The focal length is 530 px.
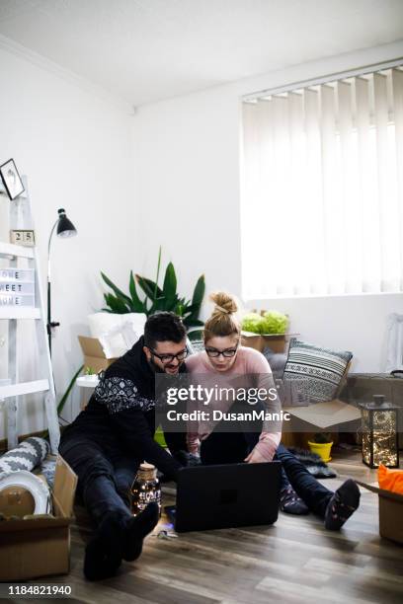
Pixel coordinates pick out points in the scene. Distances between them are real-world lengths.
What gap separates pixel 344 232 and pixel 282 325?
2.54 feet

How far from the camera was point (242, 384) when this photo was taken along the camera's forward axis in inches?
81.3

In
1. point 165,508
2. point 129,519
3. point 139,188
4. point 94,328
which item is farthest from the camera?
point 139,188

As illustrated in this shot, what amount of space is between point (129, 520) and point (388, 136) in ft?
9.95

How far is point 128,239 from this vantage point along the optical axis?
443 centimetres

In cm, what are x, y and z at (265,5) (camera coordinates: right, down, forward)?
(37, -171, 308)

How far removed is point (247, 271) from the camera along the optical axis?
13.3ft

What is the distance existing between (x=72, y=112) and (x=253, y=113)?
1344mm

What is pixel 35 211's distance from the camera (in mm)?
3539

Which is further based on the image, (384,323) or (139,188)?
(139,188)

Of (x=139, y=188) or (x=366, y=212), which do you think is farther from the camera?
(x=139, y=188)

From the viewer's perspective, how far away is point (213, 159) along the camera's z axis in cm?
416

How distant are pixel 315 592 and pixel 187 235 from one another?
3.20m

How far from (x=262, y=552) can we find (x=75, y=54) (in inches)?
130

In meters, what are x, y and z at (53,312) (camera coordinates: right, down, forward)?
(-1.02, 0.07, 3.69)

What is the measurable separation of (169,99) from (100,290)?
167cm

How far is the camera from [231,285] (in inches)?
159

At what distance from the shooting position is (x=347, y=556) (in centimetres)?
159

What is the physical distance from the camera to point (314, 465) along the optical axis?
2645 millimetres

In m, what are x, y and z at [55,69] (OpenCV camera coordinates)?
(-1.01, -1.62, 3.72)

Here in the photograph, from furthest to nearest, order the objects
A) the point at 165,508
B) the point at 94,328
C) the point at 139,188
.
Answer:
the point at 139,188, the point at 94,328, the point at 165,508

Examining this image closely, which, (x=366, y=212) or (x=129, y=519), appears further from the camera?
(x=366, y=212)

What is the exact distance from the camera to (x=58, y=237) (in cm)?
369
